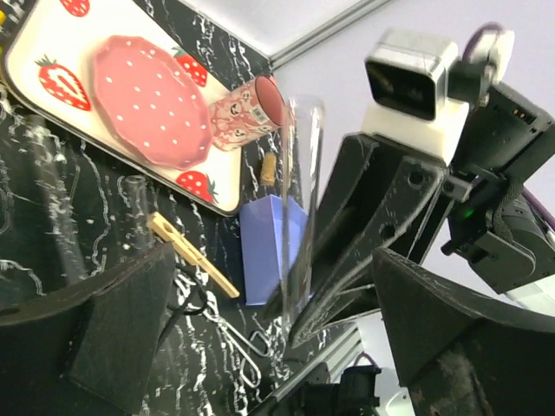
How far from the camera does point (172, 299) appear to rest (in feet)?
1.38

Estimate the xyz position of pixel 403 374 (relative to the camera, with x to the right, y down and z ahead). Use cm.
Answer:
(4.3, 5.6, 11.4)

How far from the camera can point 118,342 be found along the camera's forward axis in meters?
0.10

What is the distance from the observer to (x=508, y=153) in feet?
0.77

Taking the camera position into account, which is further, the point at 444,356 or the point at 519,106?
the point at 519,106

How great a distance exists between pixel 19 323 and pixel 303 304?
0.14 metres

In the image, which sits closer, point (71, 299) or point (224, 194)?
point (71, 299)

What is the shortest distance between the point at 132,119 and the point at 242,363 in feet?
1.22

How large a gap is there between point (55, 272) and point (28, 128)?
0.15 meters

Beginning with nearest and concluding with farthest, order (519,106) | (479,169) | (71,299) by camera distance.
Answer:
(71,299)
(519,106)
(479,169)

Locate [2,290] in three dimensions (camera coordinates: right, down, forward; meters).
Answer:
(-0.234, 0.067, 0.283)

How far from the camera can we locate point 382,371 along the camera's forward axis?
513 millimetres

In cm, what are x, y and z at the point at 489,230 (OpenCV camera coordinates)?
(15.9, 1.4, 25.2)

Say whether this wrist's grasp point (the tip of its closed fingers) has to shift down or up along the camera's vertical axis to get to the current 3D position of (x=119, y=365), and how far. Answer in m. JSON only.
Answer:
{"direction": "down", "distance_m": 0.025}

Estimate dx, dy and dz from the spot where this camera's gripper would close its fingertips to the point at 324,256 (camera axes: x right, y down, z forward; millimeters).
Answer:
(30, 8, 56)

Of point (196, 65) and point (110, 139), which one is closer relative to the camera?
point (110, 139)

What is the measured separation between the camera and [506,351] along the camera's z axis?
0.213ft

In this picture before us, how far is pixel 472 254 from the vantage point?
0.866 feet

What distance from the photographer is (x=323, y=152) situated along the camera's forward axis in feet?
2.88

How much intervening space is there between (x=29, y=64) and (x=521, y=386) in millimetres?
462

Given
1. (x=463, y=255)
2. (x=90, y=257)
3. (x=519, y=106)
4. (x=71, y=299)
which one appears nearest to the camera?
(x=71, y=299)

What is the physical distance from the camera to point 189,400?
400 millimetres

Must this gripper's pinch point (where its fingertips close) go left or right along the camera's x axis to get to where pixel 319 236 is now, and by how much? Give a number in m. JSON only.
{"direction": "right", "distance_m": 0.026}

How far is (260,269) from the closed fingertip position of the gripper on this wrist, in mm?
389

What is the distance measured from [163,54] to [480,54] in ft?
1.51

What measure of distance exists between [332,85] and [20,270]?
770 millimetres

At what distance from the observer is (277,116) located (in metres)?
0.54
